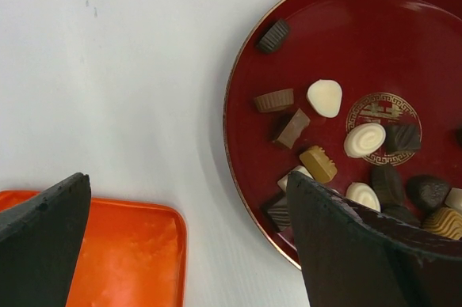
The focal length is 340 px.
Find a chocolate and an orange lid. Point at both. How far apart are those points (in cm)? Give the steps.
Chocolate: pixel (427, 189), depth ≈ 28.9 cm
Orange lid: pixel (126, 290), depth ≈ 29.4 cm
Offset in the image plane ≈ 27.1 cm
Depth offset = 29.4 - 28.9 = 0.5 cm
Straight-line distance = sqrt(offset in the image plane^2 + depth offset^2) = sqrt(27.1^2 + 0.5^2) = 27.1 cm
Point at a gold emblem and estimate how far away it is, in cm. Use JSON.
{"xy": [383, 108], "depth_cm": 31.8}
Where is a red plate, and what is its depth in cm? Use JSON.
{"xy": [399, 35], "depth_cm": 33.2}
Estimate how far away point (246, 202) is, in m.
0.28
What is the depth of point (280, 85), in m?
0.32
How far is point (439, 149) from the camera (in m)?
0.31
